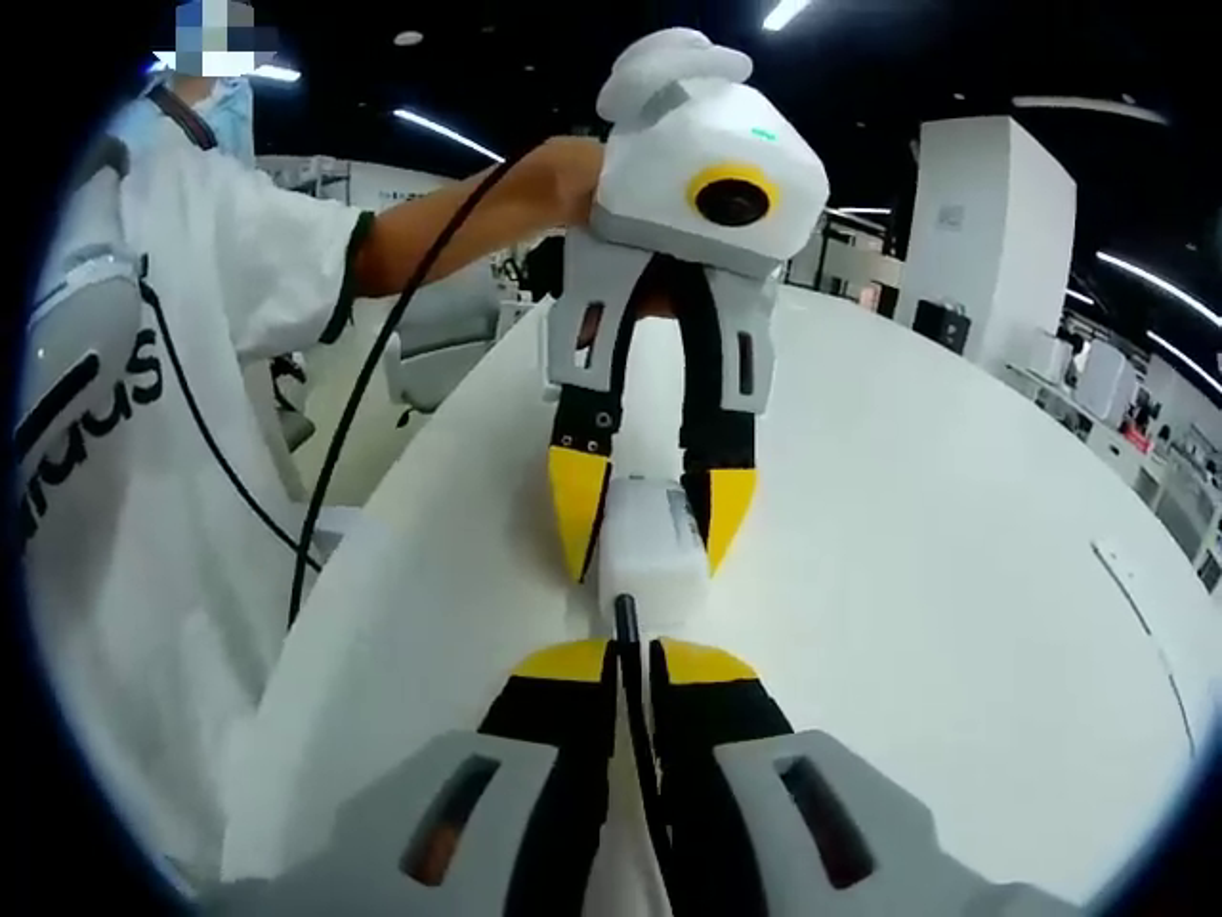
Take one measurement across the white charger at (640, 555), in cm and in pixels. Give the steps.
True size ≈ 3.5 cm
Endpoints: (598, 555), (705, 555)
Apparent size = 705 - 598 = 107 px
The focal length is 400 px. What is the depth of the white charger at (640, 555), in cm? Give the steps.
Distance = focal length × true size / apparent size = 400 × 3.5 / 107 = 13.1 cm
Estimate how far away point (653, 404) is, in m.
0.32
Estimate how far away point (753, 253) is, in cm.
13.0
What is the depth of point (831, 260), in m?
5.43
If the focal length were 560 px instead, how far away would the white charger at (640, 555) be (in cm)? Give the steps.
Distance = focal length × true size / apparent size = 560 × 3.5 / 107 = 18.3 cm
